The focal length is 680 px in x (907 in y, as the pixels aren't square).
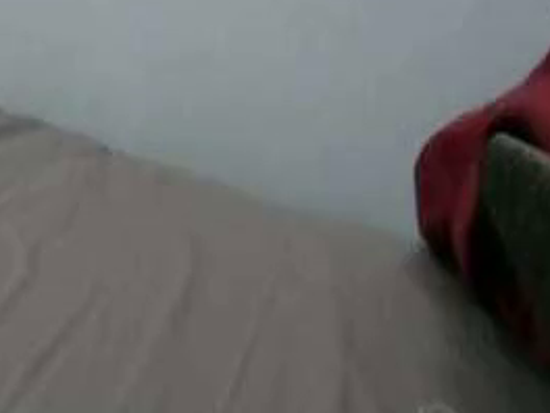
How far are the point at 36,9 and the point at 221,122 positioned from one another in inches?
10.32

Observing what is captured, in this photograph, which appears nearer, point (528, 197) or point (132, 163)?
point (528, 197)

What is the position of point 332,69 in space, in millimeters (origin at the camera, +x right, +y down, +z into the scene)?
(61, -115, 775)

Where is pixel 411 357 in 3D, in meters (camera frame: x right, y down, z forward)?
(0.102, 0.087, 0.554)

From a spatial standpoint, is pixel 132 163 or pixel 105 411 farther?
pixel 132 163

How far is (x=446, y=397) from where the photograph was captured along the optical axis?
0.528m

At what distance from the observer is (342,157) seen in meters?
0.801

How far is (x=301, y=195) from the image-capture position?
824 mm

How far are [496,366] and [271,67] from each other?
35.2cm

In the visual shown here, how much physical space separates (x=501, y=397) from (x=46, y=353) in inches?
13.17

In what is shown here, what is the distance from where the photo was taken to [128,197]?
2.223 ft

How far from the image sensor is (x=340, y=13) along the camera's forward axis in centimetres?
75.6

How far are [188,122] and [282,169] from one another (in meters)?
0.122

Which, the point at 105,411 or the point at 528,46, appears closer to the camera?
the point at 105,411

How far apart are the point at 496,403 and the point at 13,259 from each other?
387 mm

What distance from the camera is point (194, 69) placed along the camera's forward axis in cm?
80.4

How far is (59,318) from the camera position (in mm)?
512

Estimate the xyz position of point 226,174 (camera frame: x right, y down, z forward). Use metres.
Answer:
(-0.062, -0.030, 0.835)

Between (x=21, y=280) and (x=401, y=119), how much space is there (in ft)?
1.429

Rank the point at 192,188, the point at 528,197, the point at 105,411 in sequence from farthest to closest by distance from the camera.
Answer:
the point at 192,188
the point at 105,411
the point at 528,197

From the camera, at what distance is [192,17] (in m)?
0.787

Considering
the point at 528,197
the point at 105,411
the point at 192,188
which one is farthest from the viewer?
the point at 192,188

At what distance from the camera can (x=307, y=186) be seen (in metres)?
0.821
